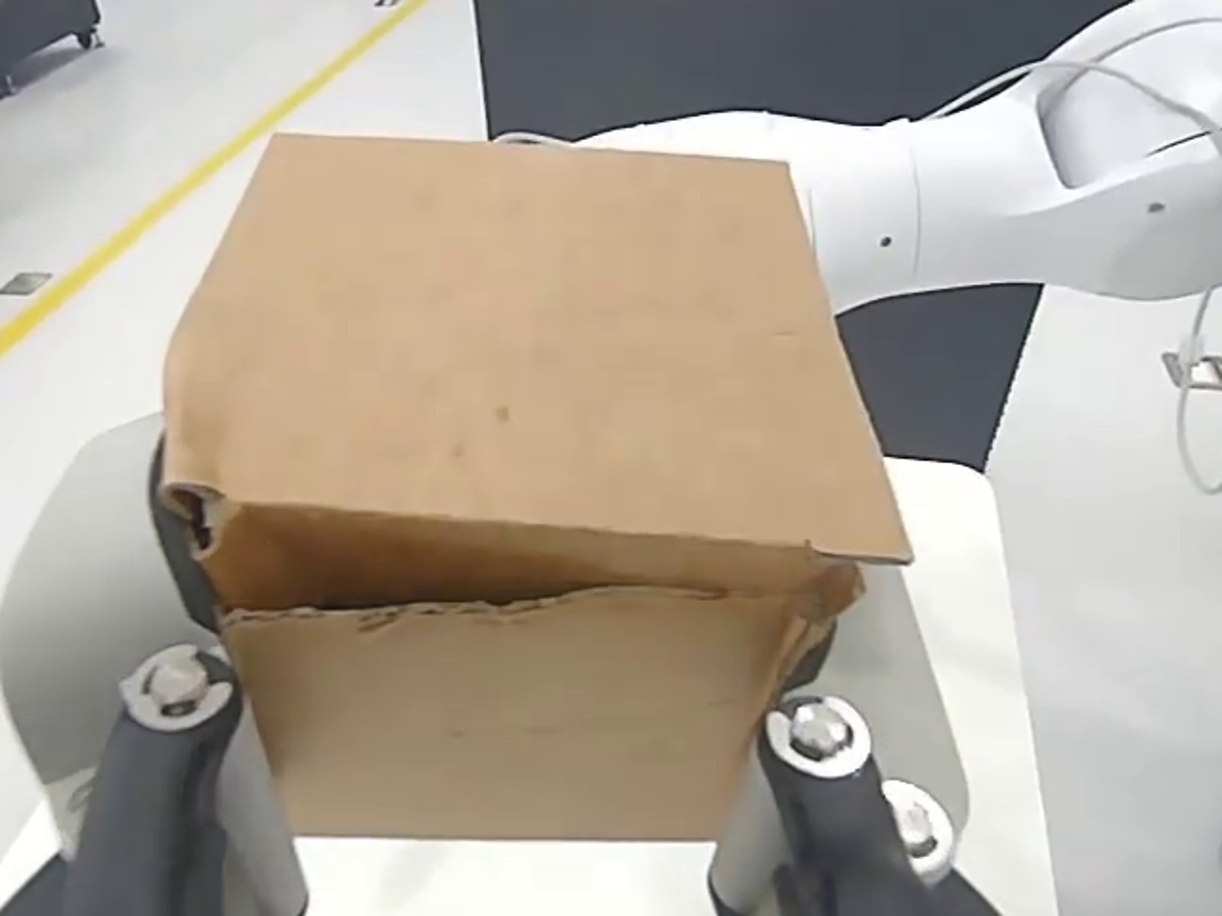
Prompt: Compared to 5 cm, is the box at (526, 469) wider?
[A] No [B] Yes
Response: [B] Yes

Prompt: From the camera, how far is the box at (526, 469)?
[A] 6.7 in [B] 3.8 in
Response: [B] 3.8 in

